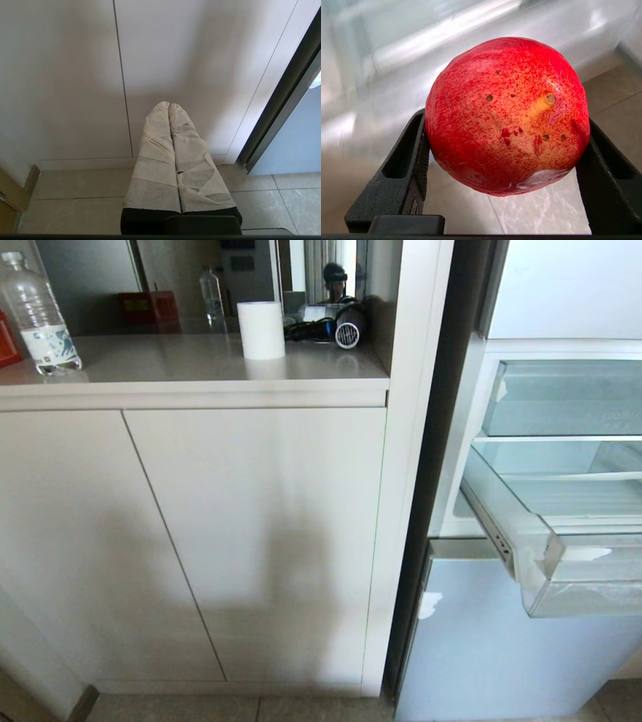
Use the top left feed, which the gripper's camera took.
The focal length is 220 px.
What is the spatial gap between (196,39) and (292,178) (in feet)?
3.144

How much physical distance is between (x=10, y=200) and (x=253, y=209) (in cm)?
106.4

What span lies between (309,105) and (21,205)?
1.189 m

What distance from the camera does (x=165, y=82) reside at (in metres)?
0.735

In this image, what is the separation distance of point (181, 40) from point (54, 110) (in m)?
0.502

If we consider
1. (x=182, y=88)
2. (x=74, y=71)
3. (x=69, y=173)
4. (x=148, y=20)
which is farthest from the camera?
(x=69, y=173)

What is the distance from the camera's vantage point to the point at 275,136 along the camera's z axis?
88.4 cm

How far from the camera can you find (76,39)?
23.00 inches

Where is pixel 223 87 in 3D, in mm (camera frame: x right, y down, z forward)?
(217, -113, 776)

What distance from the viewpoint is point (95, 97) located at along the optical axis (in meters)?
0.748

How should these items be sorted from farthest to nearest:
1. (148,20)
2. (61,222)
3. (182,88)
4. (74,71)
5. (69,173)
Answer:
1. (69,173)
2. (61,222)
3. (182,88)
4. (74,71)
5. (148,20)

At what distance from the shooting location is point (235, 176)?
1.162 meters

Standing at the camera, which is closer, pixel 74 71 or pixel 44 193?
pixel 74 71

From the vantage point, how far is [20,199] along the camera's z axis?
35.86 inches

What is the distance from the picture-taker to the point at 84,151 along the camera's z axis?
988 mm

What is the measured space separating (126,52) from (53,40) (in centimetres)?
19.7

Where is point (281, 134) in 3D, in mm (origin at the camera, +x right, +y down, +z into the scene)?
(470, 58, 881)

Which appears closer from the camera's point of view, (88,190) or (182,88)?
(182,88)

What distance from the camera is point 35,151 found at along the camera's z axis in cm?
93.8

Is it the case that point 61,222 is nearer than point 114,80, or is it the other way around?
point 114,80

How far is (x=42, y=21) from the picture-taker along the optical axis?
537 millimetres

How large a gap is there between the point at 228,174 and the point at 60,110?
2.861 ft

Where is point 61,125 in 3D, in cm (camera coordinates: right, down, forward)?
(-38.7, 1.9, 83.3)
